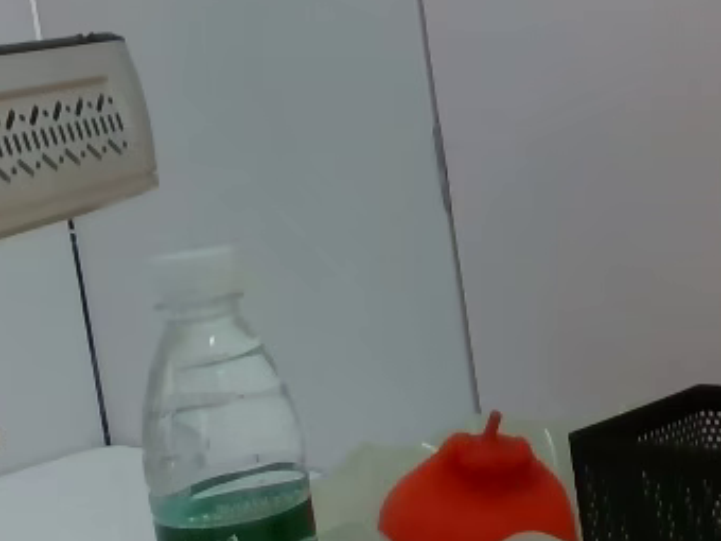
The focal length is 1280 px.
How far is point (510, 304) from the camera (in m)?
0.687
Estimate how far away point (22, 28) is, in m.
0.994
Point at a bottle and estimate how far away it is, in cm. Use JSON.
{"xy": [227, 480], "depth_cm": 45.6}
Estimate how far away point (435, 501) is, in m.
0.547
